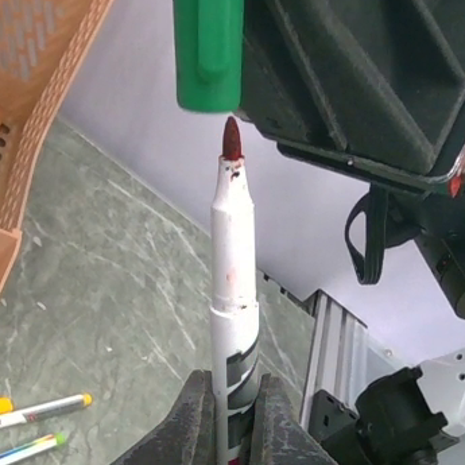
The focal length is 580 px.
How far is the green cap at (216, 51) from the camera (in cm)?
8.8
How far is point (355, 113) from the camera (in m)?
0.129
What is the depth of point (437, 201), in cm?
23.5
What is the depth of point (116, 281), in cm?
56.9
